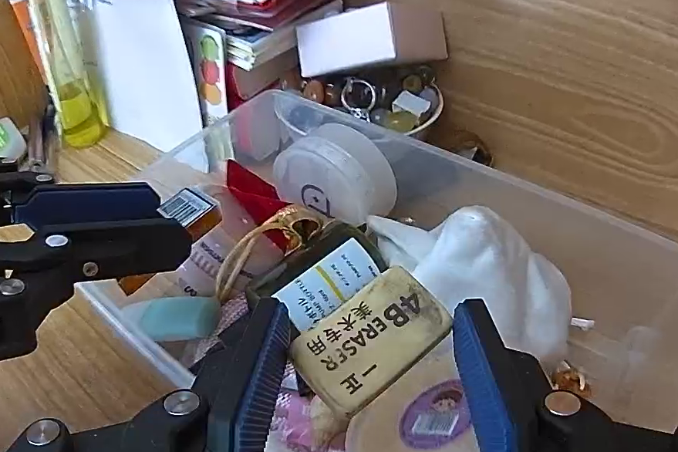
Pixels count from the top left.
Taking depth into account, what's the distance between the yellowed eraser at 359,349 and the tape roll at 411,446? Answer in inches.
around 1.6 inches
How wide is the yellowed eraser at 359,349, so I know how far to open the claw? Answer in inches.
around 0.9 inches
